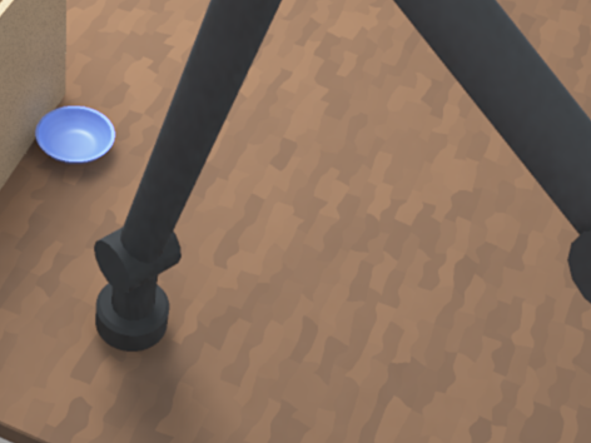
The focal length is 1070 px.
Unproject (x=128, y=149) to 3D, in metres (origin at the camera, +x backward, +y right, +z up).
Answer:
(-1.192, -0.188, 0.081)

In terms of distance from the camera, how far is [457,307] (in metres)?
1.124

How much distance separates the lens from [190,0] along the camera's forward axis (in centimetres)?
138.1

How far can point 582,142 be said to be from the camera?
556mm

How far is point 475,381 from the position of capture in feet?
3.500

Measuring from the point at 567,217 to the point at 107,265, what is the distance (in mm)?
489

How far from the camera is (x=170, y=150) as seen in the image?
0.788 m

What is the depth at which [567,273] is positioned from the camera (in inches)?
46.52

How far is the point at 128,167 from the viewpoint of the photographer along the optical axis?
117.4 cm

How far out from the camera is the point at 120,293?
0.975 meters

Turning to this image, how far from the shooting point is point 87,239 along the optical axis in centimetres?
109.9

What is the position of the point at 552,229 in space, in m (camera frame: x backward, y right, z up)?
(-1.221, 0.291, -0.009)

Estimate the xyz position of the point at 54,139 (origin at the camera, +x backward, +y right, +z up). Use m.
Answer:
(-1.176, -0.268, 0.091)
